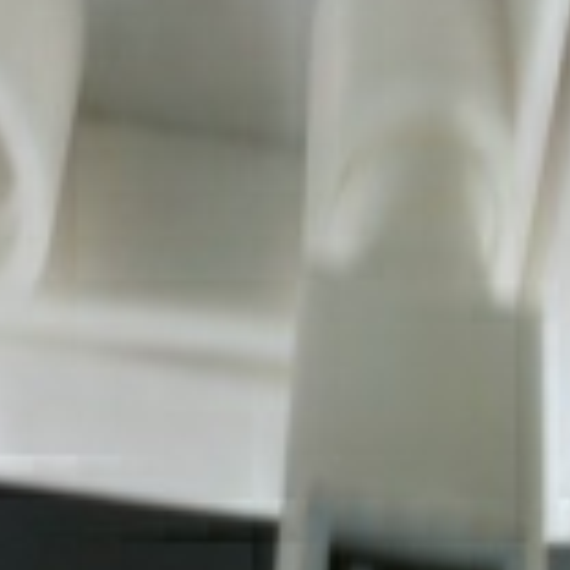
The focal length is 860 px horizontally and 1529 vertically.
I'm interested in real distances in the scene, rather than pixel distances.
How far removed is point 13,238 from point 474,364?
70 millimetres

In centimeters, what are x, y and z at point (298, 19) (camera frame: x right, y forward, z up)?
(0.2, 14.4, 2.4)

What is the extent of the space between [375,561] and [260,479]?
5.6 cm

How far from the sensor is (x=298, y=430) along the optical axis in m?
0.101

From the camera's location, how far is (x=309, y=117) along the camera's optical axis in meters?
0.137

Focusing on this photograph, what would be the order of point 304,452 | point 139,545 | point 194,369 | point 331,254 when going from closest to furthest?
point 304,452
point 331,254
point 194,369
point 139,545

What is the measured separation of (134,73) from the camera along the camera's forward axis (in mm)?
150

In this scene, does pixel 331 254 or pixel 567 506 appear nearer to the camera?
pixel 331 254

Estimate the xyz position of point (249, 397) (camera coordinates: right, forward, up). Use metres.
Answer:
(-0.006, 0.143, -0.010)

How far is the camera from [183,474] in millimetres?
150

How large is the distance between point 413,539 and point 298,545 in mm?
13

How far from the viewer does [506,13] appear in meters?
0.128

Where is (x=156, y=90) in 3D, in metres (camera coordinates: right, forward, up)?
(-0.021, 0.151, 0.018)

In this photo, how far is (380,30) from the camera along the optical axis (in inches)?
4.86

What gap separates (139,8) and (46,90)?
0.90 inches

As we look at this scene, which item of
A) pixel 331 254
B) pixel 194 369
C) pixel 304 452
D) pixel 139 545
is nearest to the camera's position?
pixel 304 452

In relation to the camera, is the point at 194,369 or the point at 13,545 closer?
the point at 194,369

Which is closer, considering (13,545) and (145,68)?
(145,68)

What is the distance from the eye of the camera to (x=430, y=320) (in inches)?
4.11

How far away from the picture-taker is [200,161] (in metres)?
0.150

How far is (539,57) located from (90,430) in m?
0.080

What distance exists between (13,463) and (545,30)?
9.5 cm

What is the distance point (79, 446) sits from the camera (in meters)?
0.149
